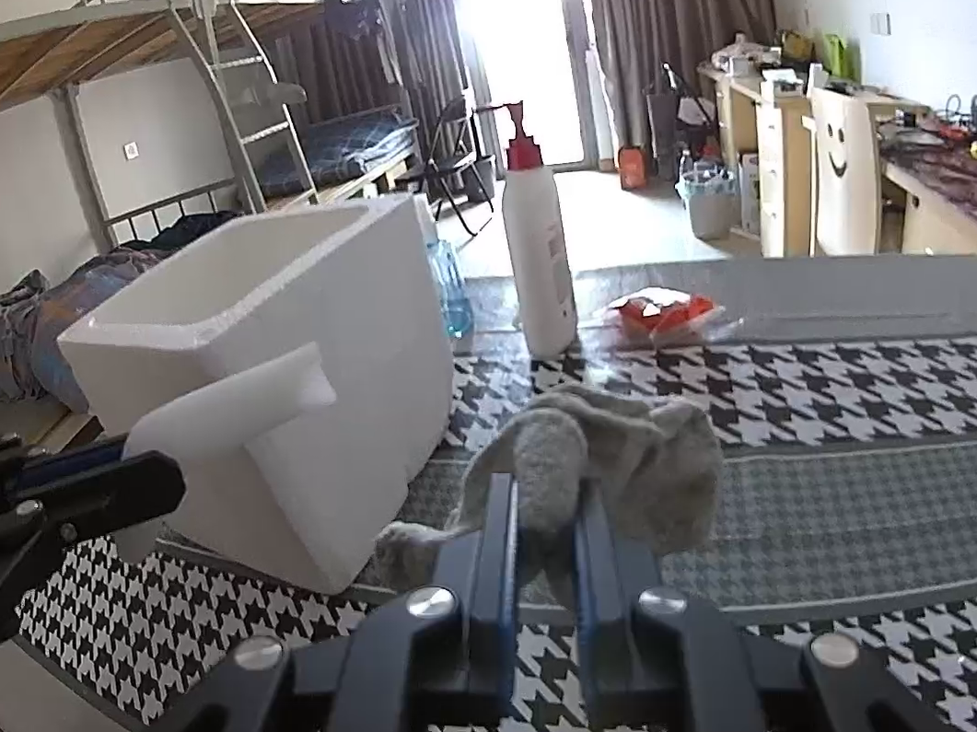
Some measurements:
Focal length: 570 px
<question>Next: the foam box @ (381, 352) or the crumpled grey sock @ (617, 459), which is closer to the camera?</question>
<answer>The crumpled grey sock.</answer>
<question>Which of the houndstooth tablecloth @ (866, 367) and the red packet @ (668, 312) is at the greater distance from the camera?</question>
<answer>The red packet.</answer>
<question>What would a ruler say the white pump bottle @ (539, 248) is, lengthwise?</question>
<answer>Approx. 19.8 cm.</answer>
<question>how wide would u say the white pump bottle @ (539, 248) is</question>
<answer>Approx. 4.3 cm.</answer>
